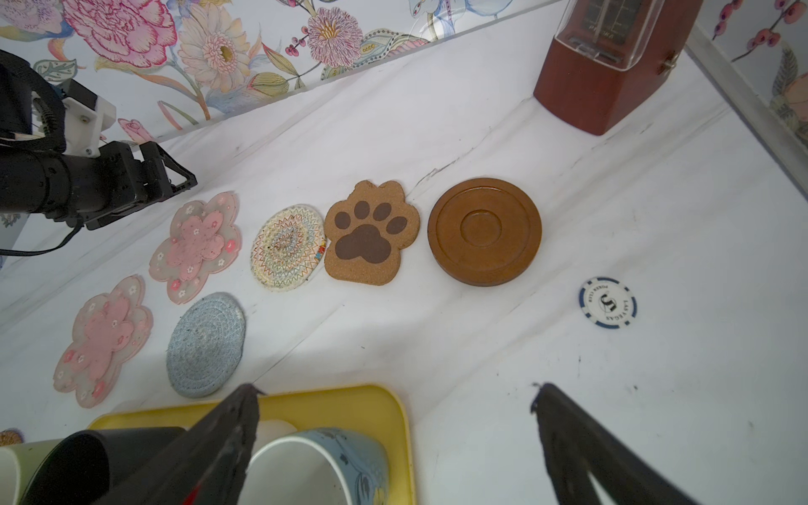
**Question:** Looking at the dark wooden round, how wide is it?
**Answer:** approximately 10.7 centimetres

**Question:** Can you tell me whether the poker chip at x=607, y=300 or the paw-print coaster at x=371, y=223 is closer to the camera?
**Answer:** the poker chip

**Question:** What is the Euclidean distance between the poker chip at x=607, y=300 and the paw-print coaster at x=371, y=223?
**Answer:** approximately 23.3 centimetres

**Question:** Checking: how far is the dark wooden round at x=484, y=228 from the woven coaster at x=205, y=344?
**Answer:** approximately 33.5 centimetres

